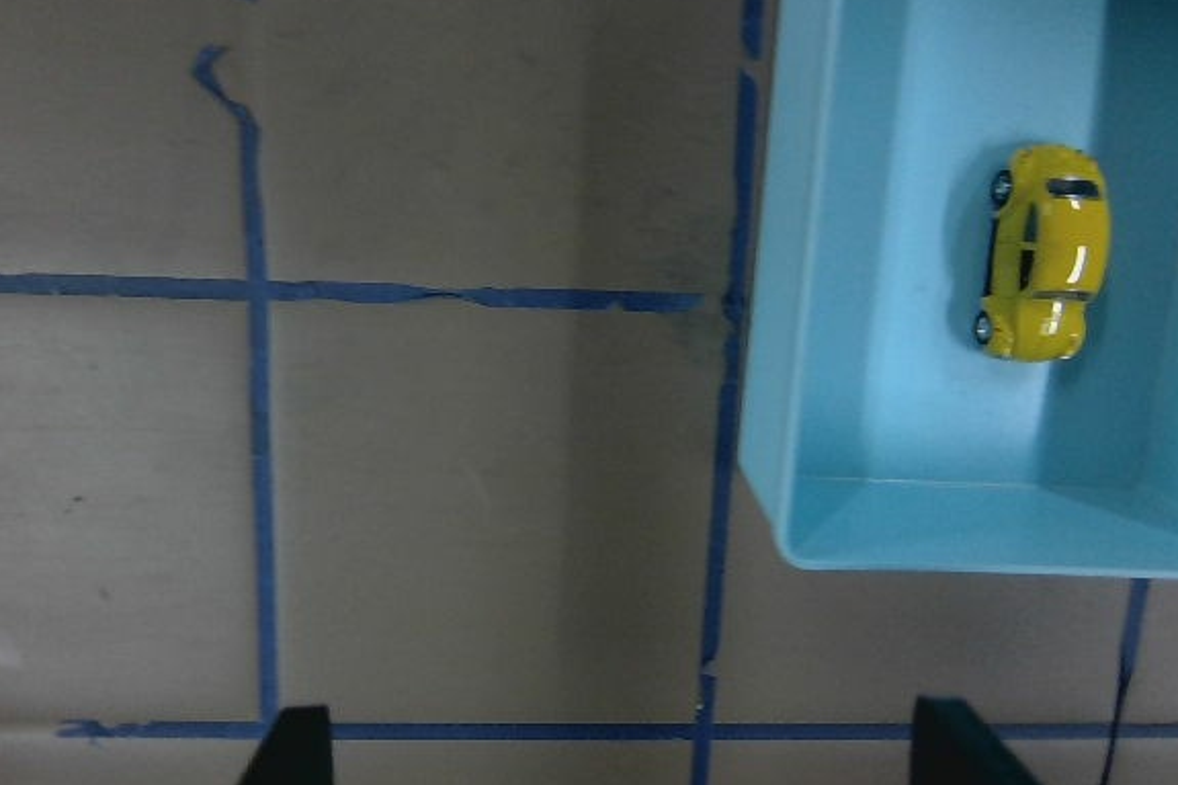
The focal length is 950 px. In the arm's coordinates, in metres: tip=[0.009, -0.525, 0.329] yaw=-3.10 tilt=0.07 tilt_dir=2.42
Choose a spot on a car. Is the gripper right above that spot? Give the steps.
Car: pixel (1047, 255)
Spot straight below the gripper: (539, 402)
Offset right in the picture ~ 0.242 m
Offset up in the picture ~ 0.072 m
Picture right, in the arm's axes = (cos(yaw), sin(yaw)) = (cos(-3.10), sin(-3.10)) = (-0.999, -0.042)
Picture up, in the arm's axes = (-sin(yaw), cos(yaw)) = (0.042, -0.999)
Move = offset right * picture right + offset up * picture up = 0.242 * (-0.999, -0.042) + 0.072 * (0.042, -0.999) = (-0.239, -0.082) m
New position = tip + move = (0.009, -0.525) + (-0.239, -0.082) = (-0.230, -0.607) m
Distance to move = sqrt((-0.239)**2 + (-0.082)**2) = 0.253 m
Lined up (within 0.02 m)? 0.253 >= 0.02, so no
